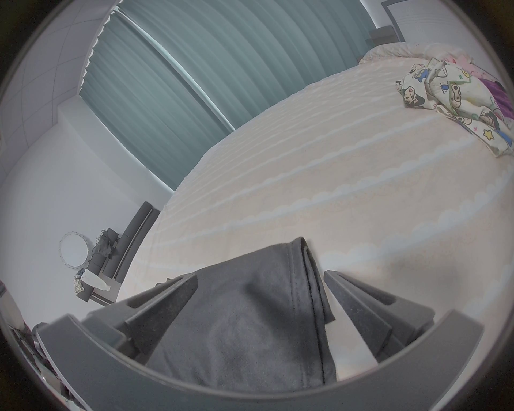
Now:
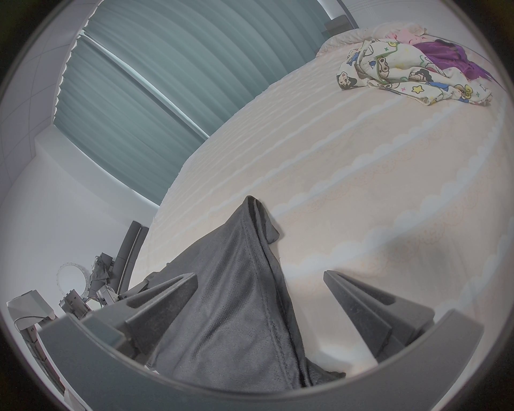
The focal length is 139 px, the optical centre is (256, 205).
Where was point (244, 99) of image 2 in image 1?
[277, 96]
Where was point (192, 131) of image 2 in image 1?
[218, 121]
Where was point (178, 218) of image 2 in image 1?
[189, 217]
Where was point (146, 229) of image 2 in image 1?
[157, 212]
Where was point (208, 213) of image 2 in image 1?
[226, 225]
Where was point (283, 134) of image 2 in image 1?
[336, 145]
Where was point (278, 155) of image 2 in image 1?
[330, 172]
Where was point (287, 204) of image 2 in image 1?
[346, 254]
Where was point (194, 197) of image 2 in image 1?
[210, 197]
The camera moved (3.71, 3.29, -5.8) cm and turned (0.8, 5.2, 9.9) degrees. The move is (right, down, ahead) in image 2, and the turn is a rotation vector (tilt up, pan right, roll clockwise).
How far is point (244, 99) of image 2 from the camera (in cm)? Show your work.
In image 1: (277, 96)
Lens distortion: too large to triangulate
Estimated depth: about 114.4 cm
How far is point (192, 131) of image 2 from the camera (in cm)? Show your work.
In image 1: (218, 121)
Lens distortion: too large to triangulate
Estimated depth: about 133.4 cm
